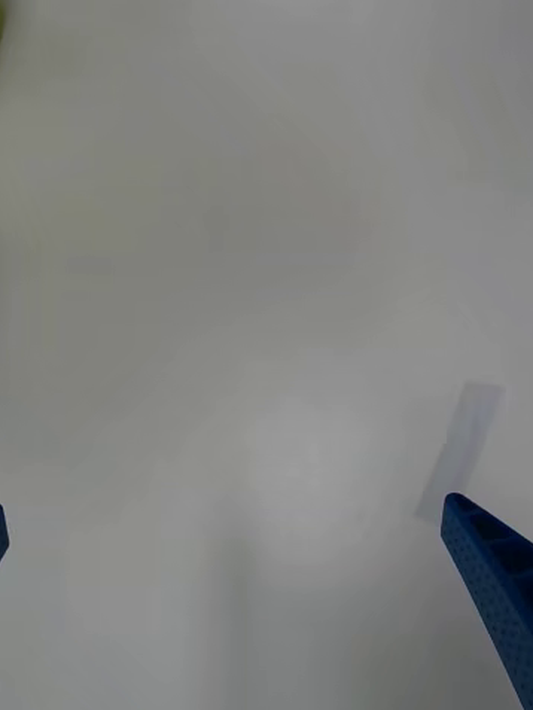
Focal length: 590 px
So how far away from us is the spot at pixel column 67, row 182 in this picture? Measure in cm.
43.1 cm
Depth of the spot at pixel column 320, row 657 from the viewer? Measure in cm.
30.6 cm
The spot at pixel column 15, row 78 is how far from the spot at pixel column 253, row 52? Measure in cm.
20.2 cm
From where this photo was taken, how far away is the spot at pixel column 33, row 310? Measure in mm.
402 mm
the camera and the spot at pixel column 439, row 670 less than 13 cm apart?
Nope
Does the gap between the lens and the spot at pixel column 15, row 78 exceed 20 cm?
Yep
